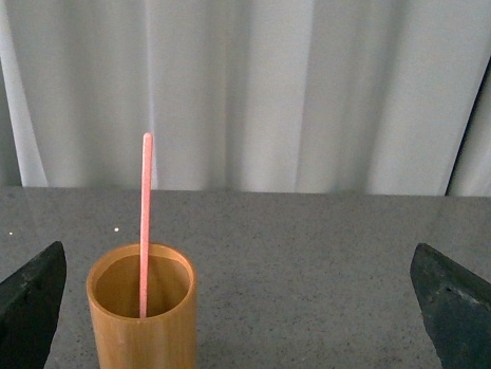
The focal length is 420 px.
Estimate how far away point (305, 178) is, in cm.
62.9
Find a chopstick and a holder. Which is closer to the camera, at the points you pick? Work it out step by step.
Chopstick: at (145, 219), depth ≈ 33.6 cm
Holder: at (143, 343), depth ≈ 28.9 cm
Depths: 28.9 < 33.6
Answer: holder
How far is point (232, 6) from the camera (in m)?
0.534
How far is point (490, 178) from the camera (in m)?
0.614
